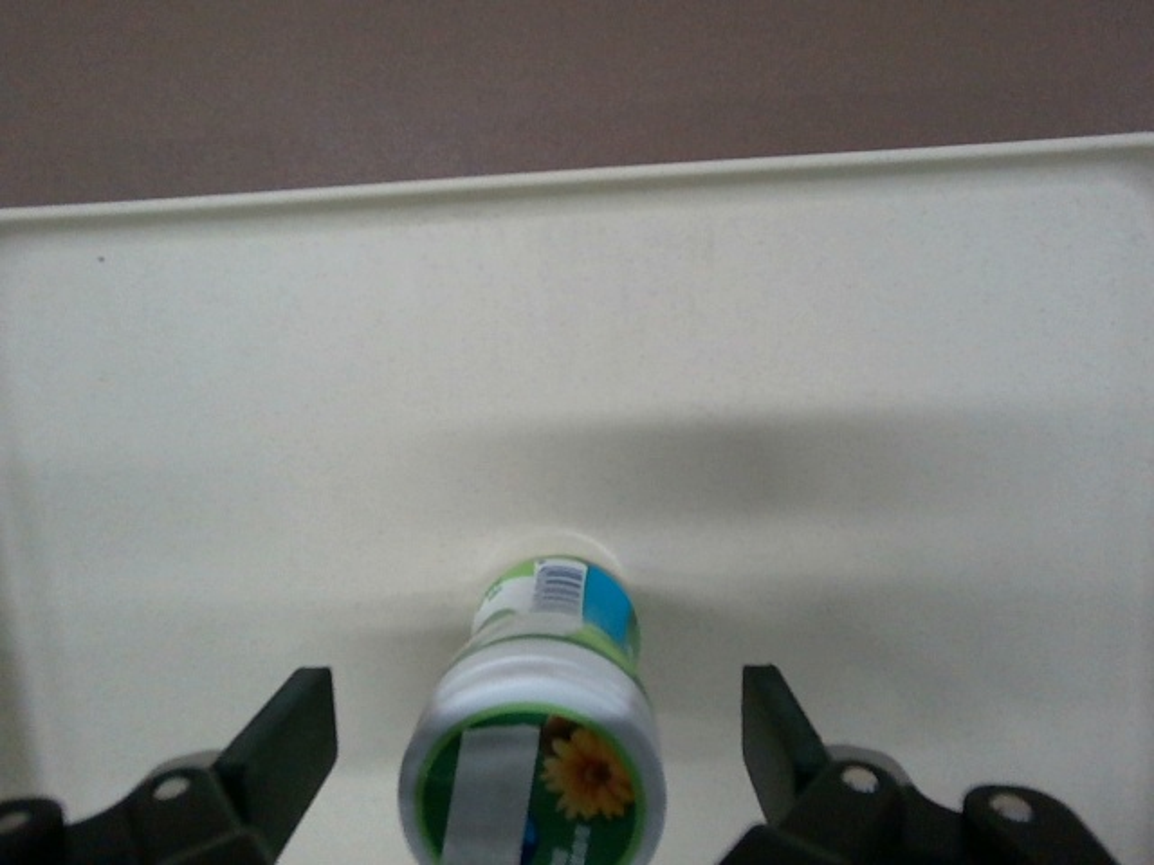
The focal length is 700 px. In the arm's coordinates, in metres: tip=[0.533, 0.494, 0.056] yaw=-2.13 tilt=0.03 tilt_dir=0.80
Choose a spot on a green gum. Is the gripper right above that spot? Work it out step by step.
Green gum: pixel (540, 721)
Where the gripper would land: (541, 672)
Gap right in the picture ≈ 0.002 m
Gap up in the picture ≈ -0.001 m
Picture right, in the arm's axes = (cos(yaw), sin(yaw)) = (cos(-2.13), sin(-2.13)) = (-0.531, -0.848)
Picture up, in the arm's axes = (-sin(yaw), cos(yaw)) = (0.848, -0.531)
Move = gap right × picture right + gap up × picture up = 0.002 × (-0.531, -0.848) + (-0.001) × (0.848, -0.531) = (-0.002, -0.001) m
New position = tip + move = (0.533, 0.494) + (-0.002, -0.001) = (0.531, 0.493) m
Distance to move = √((-0.002)² + (-0.001)²) = 0.002 m
Lined up (within 0.02 m)? 0.002 < 0.02, so yes
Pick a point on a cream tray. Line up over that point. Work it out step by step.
Cream tray: pixel (810, 361)
Where the gripper would land: (541, 672)
Gap right in the picture ≈ 0.077 m
Gap up in the picture ≈ 0.066 m
Picture right, in the arm's axes = (cos(yaw), sin(yaw)) = (cos(-2.13), sin(-2.13)) = (-0.531, -0.848)
Picture up, in the arm's axes = (-sin(yaw), cos(yaw)) = (0.848, -0.531)
Move = gap right × picture right + gap up × picture up = 0.077 × (-0.531, -0.848) + 0.066 × (0.848, -0.531) = (0.015, -0.100) m
New position = tip + move = (0.533, 0.494) + (0.015, -0.100) = (0.548, 0.394) m
Distance to move = √(0.015² + (-0.100)²) = 0.101 m
Already lined up (within 0.02 m)? 0.101 ≥ 0.02, so no
